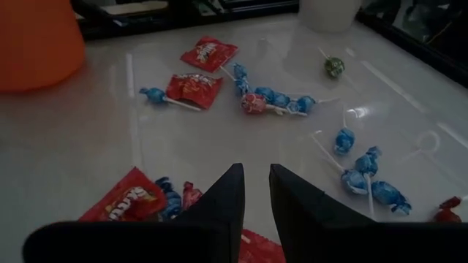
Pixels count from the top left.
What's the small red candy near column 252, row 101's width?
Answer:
About 3.1cm
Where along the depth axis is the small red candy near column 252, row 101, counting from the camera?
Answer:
About 30.3cm
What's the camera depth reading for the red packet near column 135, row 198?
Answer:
About 20.8cm
